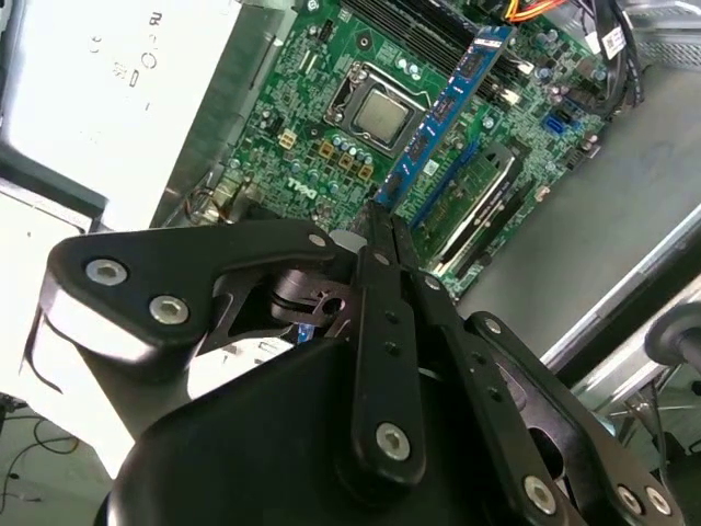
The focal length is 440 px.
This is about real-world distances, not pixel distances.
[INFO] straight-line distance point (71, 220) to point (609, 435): 236 mm
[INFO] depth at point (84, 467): 1657 mm
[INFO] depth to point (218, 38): 185 mm
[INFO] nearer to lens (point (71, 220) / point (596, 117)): point (71, 220)
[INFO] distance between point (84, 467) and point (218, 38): 1975 mm
